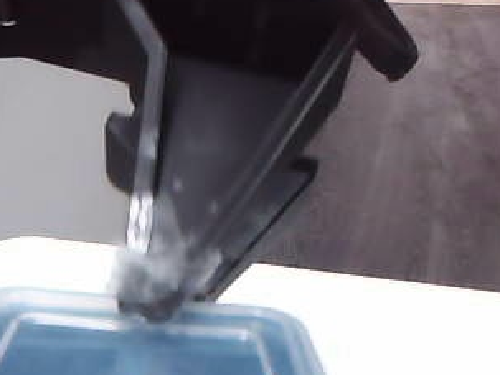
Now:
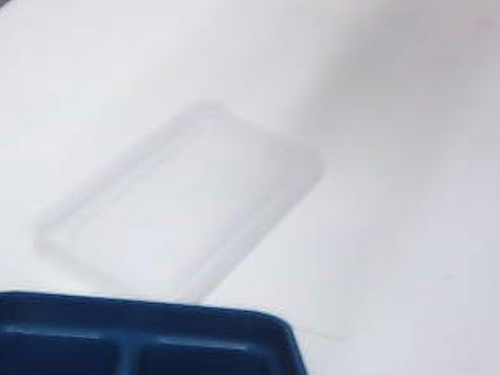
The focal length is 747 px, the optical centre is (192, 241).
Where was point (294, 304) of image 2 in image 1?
out of view
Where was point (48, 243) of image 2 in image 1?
out of view
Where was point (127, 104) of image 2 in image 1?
out of view
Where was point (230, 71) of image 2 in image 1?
out of view
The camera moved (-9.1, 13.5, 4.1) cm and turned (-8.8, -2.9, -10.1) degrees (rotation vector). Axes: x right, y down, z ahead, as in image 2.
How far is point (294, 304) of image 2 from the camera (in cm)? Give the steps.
Match in image 1: out of view, so can't triangulate
Depth: about 26.4 cm
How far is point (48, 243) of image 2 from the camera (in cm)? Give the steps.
Match in image 1: out of view, so can't triangulate
Depth: about 28.2 cm
